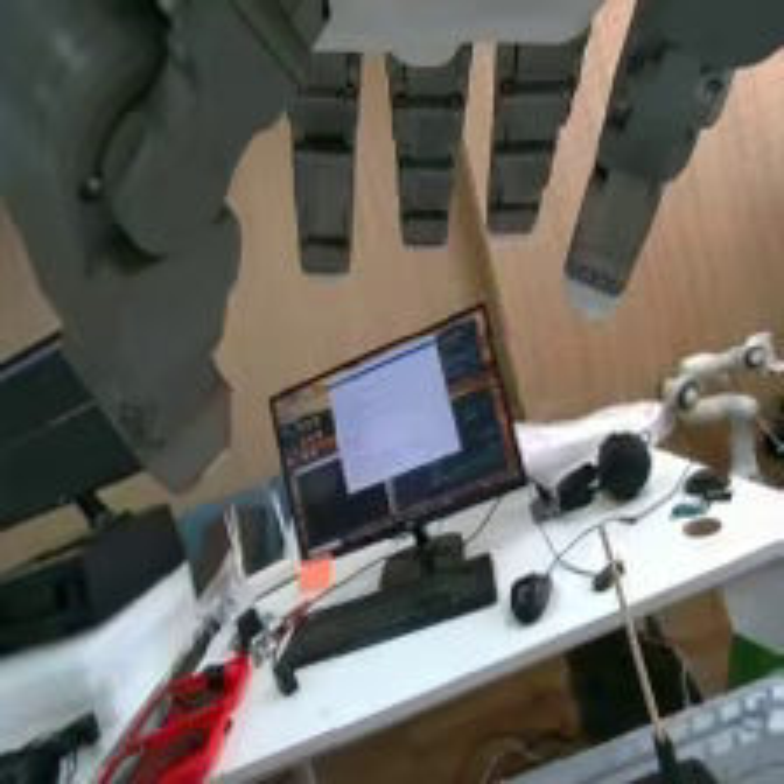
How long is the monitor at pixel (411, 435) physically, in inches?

Approx. 20.9 inches

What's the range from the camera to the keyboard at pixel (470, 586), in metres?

Approx. 0.909 metres

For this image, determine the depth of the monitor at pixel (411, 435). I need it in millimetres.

Approx. 1092 millimetres

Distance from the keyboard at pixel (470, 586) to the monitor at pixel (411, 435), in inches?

Approx. 11.6 inches

